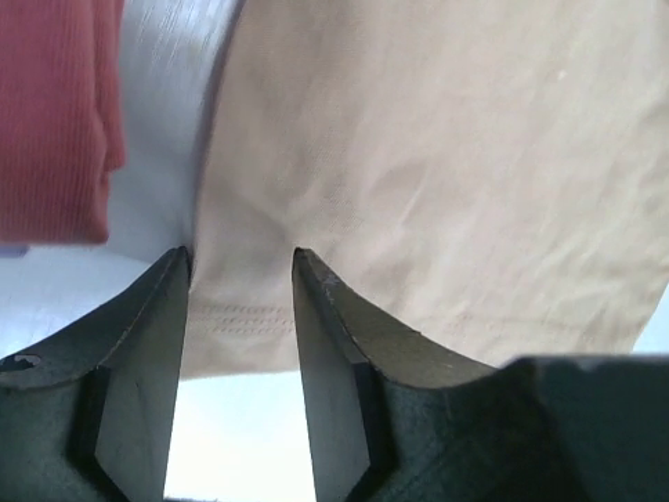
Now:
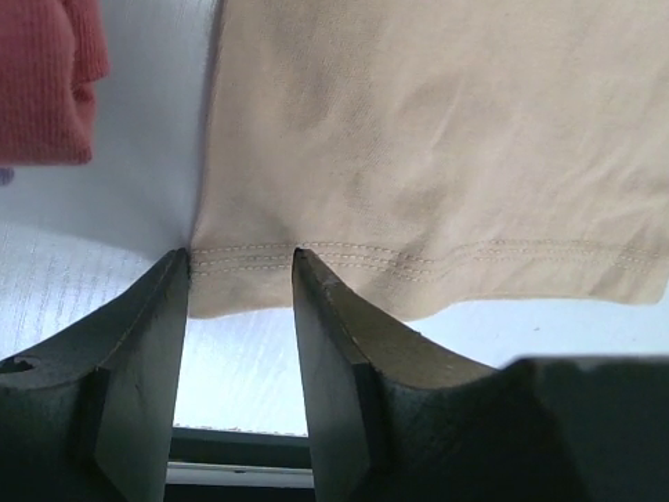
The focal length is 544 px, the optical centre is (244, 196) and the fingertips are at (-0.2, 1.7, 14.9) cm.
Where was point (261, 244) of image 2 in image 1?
[238, 307]
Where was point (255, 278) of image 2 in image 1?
[230, 341]
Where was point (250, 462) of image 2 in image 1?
out of view
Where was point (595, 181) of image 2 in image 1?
[555, 264]
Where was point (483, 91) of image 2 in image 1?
[449, 177]
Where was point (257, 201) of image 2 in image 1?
[242, 269]
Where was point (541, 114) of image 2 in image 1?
[503, 200]
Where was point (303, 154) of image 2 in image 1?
[283, 224]
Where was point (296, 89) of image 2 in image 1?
[280, 165]
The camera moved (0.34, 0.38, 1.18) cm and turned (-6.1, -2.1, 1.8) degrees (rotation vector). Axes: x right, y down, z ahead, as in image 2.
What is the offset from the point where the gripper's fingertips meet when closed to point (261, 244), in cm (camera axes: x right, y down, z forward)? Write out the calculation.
In image 1: (238, 307)
Lens distortion: small
Without the rotation = (238, 307) rotated by (6.1, 2.1, -1.8) degrees = (260, 248)
Shift in y = 248 - 244 = 4 px, too small to triangulate
Depth by eye ≈ 14.8 cm
Right of the camera = (x - centre x) × depth / focal length = (261 - 244) × 14.8 / 544 = 0.5 cm
Down from the camera = (y - centre y) × depth / focal length = (244 - 196) × 14.8 / 544 = 1.3 cm
Offset = (right, down, depth) - fingertips = (0.5, 1.3, 14.8) - (-0.2, 1.7, 14.9) = (0.7, -0.4, -0.1) cm
Is that point where the fingertips would close? yes
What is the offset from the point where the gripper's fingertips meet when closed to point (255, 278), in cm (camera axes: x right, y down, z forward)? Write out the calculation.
In image 1: (230, 341)
Lens distortion: small
Without the rotation = (230, 341) rotated by (6.1, 2.1, -1.8) degrees = (254, 280)
Shift in y = 280 - 278 = 2 px, too small to triangulate
Depth by eye ≈ 15.2 cm
Right of the camera = (x - centre x) × depth / focal length = (255 - 244) × 15.2 / 544 = 0.3 cm
Down from the camera = (y - centre y) × depth / focal length = (278 - 196) × 15.2 / 544 = 2.3 cm
Offset = (right, down, depth) - fingertips = (0.3, 2.3, 15.2) - (-0.2, 1.7, 14.9) = (0.5, 0.6, 0.3) cm
Is that point where the fingertips would close? yes
